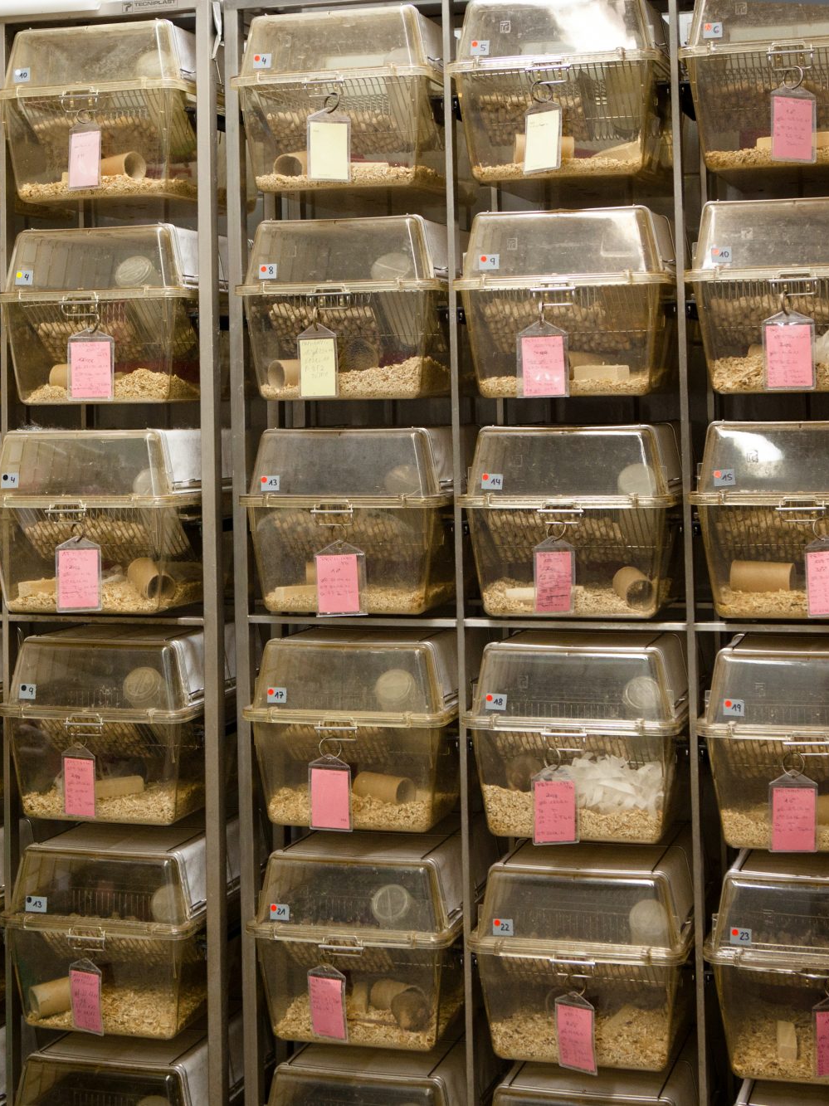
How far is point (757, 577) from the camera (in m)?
2.965
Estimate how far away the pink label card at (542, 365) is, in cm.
301.8
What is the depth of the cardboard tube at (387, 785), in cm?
316.2
